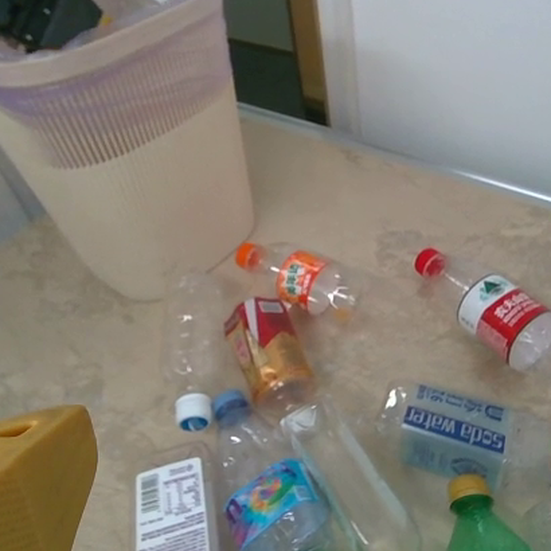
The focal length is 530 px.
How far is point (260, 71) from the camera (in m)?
2.839
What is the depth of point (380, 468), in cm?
44.2
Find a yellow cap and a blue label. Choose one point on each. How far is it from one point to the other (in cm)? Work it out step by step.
Yellow cap: at (471, 484), depth ≈ 39.0 cm
Blue label: at (282, 488), depth ≈ 38.3 cm
Gap across the image ≈ 13.9 cm
Depth gap = 39.0 - 38.3 = 0.7 cm
Straight-line distance = √(gap across the image² + depth gap²) = √(13.9² + 0.7²) = 13.9 cm
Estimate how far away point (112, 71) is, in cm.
41.6
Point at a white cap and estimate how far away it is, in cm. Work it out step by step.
Position in the image: (195, 405)
Opposite edges: (193, 393), (193, 430)
Apparent size = 430 - 393 = 37 px
Actual size ≈ 3.2 cm
Depth = focal length × actual size / apparent size = 530 × 3.2 / 37 = 45.8 cm
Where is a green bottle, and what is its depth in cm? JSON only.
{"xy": [481, 539], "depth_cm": 35.2}
